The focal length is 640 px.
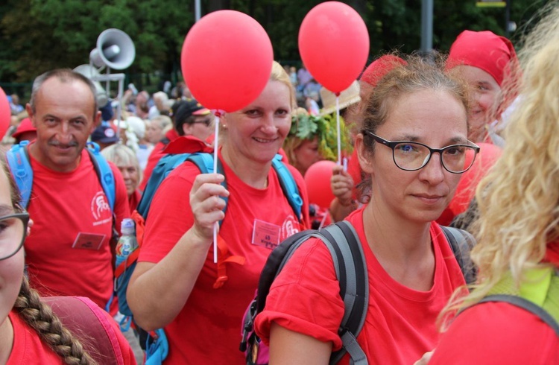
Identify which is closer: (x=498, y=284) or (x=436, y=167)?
(x=498, y=284)

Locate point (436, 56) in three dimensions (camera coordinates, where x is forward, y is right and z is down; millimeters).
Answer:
(2461, 601, -484)

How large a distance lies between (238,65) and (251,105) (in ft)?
1.36

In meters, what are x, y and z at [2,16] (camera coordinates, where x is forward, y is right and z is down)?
(36.78, -15.85, -9.53)

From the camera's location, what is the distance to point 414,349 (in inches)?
74.5

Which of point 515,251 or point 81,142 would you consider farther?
point 81,142

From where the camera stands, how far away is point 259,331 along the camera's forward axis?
195 centimetres

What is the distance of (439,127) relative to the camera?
6.58 ft

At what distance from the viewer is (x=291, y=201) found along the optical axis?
127 inches

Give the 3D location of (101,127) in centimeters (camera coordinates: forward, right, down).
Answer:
(734, -203, -63)

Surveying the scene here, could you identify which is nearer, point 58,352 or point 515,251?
point 515,251

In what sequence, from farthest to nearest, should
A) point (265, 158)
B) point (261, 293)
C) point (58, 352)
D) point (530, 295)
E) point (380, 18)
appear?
point (380, 18), point (265, 158), point (261, 293), point (58, 352), point (530, 295)

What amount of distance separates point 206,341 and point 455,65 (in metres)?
1.58

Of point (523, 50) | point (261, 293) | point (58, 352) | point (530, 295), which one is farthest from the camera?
point (261, 293)

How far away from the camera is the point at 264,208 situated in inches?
119

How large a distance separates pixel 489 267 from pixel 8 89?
33.1 metres

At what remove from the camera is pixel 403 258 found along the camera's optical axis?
2.04 meters

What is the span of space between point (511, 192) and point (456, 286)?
3.34 ft

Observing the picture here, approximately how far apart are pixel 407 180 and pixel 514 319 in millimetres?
984

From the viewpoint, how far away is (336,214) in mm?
4262

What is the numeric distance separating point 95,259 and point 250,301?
1732 millimetres

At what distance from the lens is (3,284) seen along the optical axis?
1.49 meters

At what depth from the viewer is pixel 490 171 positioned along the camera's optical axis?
1.30m
